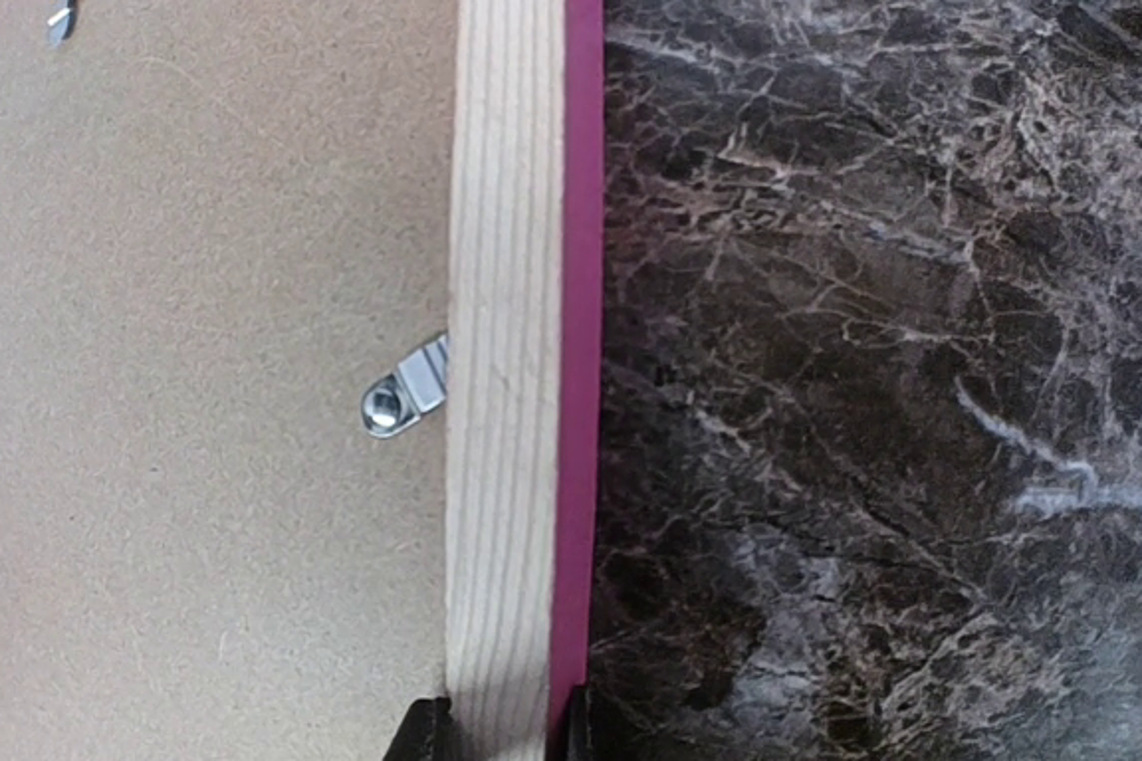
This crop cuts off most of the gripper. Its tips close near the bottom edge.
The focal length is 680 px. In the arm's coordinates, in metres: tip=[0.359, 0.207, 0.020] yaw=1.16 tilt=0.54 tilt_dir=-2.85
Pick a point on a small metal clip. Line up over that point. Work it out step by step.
Small metal clip: pixel (399, 399)
Spot straight below the gripper: (510, 725)
Error right in the picture: about -0.017 m
Error up in the picture: about 0.049 m
Picture right, in the arm's axes = (cos(yaw), sin(yaw)) = (cos(1.16), sin(1.16)) = (0.399, 0.917)
Picture up, in the arm's axes = (-sin(yaw), cos(yaw)) = (-0.917, 0.399)
Move = error right * picture right + error up * picture up = -0.017 * (0.399, 0.917) + 0.049 * (-0.917, 0.399) = (-0.052, 0.004) m
Target = tip + move = (0.359, 0.207) + (-0.052, 0.004) = (0.307, 0.211) m
Length of the move = sqrt((-0.052)^2 + 0.004^2) = 0.052 m
Lined up already (within 0.02 m)? 0.052 >= 0.02, so no
